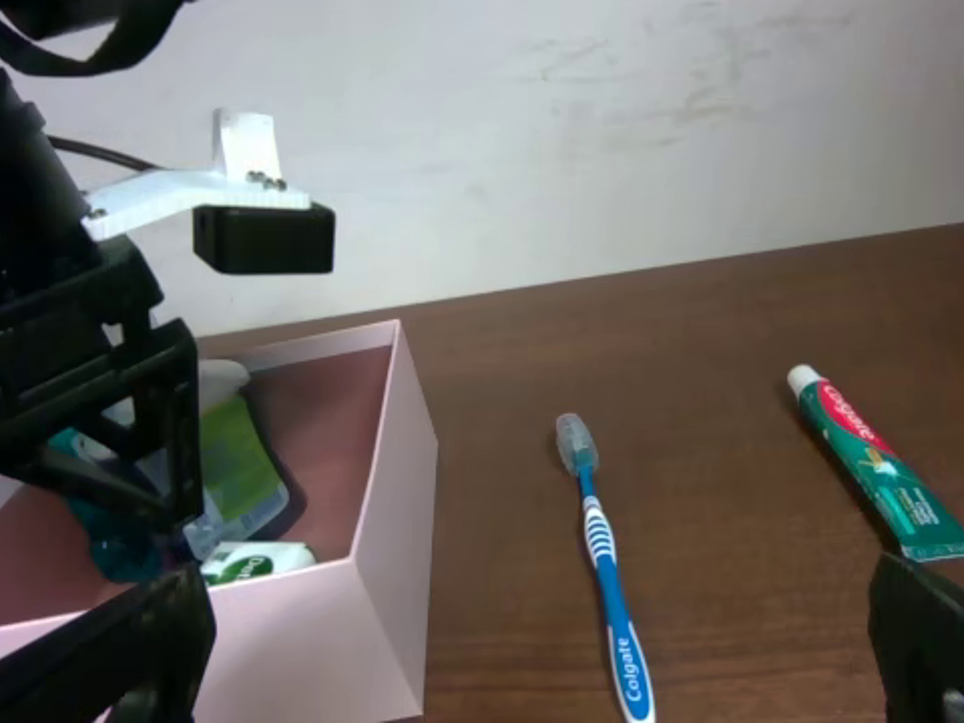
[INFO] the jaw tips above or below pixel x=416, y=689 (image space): above
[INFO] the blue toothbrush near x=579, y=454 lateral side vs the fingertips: right
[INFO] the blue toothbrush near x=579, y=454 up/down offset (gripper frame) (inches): down by 5.2
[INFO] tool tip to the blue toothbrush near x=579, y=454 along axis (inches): 9.5
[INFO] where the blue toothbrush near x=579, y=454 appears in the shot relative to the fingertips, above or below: above
